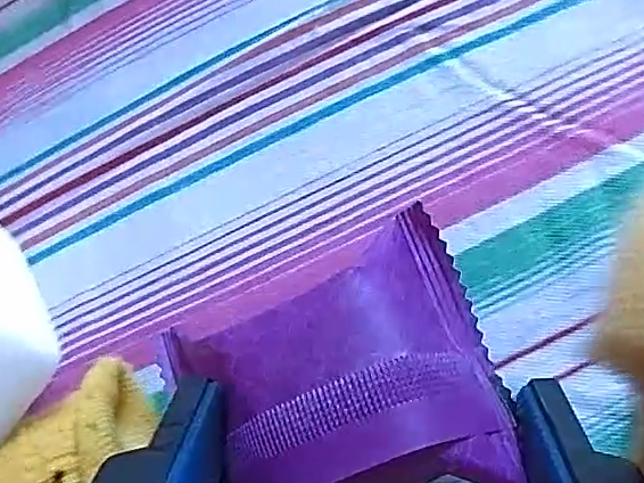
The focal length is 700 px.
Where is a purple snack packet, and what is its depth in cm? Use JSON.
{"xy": [361, 389], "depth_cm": 10.3}
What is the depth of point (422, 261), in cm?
11.7
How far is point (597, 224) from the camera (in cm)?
14.2
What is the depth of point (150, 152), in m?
0.172
